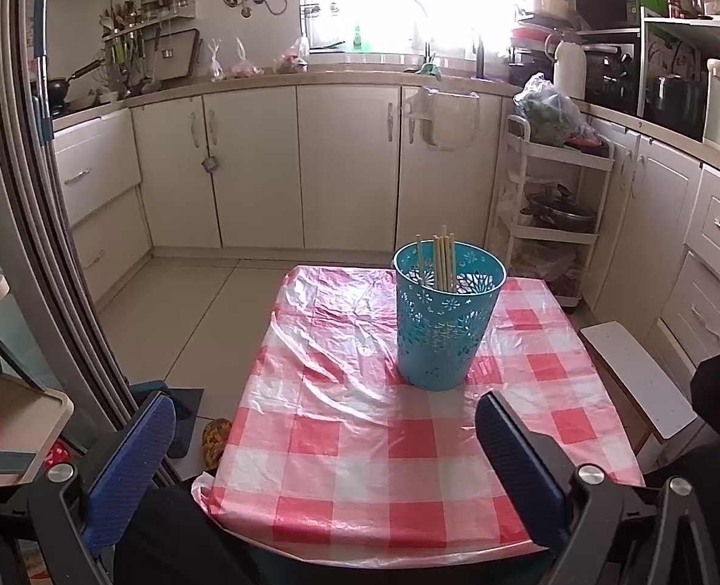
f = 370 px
Prompt: Quick sanity check: the table near column 423, row 460 more than 570 mm out from the camera?
Response: No.

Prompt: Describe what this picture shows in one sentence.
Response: Open gripper jaws face a table with a red-and-white checked cover and a blue perforated basket holding thin sticks, in a kitchen with pale cabinets.

Prompt: I'd like the distance from the camera to the blue perforated utensil holder near column 447, row 314. Tell me briefly.
Response: It's 389 mm away.

Prompt: Which has more distance from the camera: the surface at column 156, row 14 or the surface at column 433, row 108? Use a full sentence.
Response: The surface at column 156, row 14 is the more distant one.

Prompt: What's the camera's distance to the cream cabinets near column 344, row 163? Tell me briefly.
Response: That's 1316 mm.

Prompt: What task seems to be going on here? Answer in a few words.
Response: Handling chopsticks or a basket

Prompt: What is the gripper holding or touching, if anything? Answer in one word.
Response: Nothing

